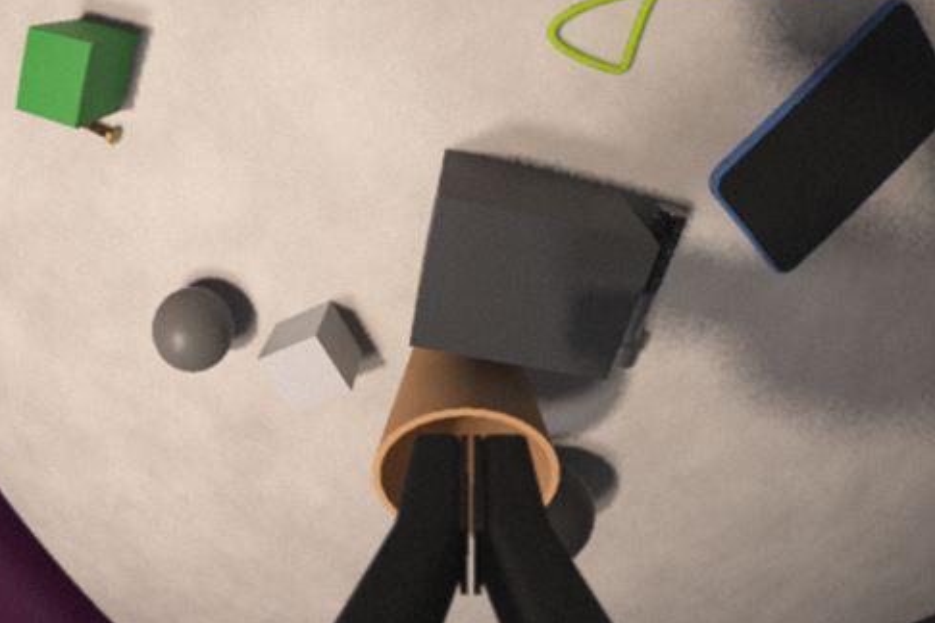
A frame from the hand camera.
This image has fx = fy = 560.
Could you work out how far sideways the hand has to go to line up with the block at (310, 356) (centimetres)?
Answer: Close to 7.3 cm to the left.
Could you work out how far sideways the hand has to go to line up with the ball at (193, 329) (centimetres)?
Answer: Close to 12.7 cm to the left.
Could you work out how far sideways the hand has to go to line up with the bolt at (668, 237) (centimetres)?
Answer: Close to 8.9 cm to the right.
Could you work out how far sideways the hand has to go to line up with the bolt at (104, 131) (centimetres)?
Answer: Close to 17.3 cm to the left.
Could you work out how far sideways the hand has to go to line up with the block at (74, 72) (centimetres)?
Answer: Close to 16.0 cm to the left.
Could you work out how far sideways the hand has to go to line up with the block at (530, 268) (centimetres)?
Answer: Close to 2.1 cm to the right.
